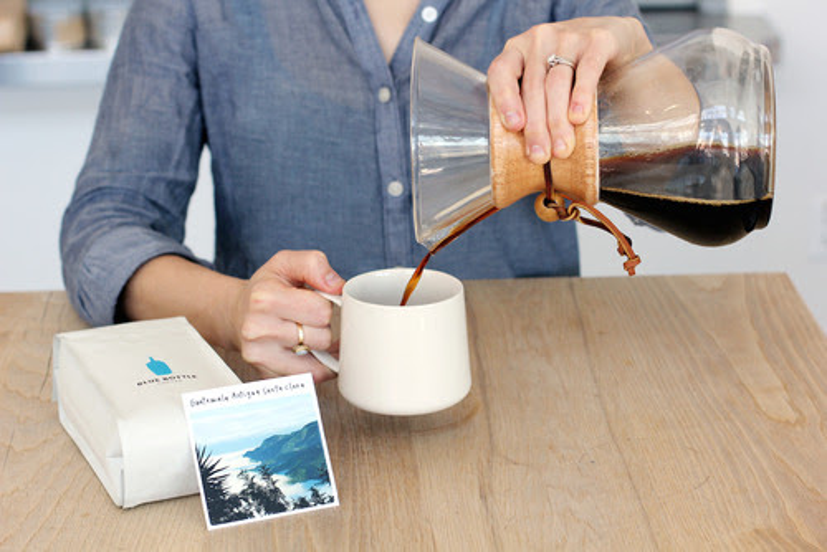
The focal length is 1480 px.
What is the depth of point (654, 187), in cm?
97.2
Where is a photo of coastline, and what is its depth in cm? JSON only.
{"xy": [262, 455], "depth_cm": 95.3}
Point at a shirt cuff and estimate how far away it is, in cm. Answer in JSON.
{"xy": [116, 270], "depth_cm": 121.7}
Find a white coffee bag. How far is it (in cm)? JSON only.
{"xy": [134, 404], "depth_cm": 96.2}
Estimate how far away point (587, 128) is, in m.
0.97
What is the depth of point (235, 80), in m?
1.42
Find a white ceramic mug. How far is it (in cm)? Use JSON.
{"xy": [402, 342], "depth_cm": 98.0}
